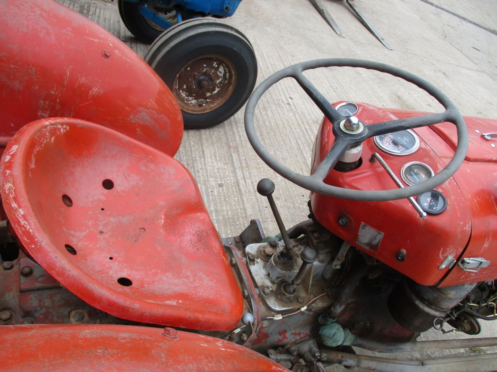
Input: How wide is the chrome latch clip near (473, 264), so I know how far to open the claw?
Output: 0.1ft.
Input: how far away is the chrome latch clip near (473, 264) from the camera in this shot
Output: 4.3ft.
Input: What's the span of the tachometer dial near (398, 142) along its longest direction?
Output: 0.3ft.
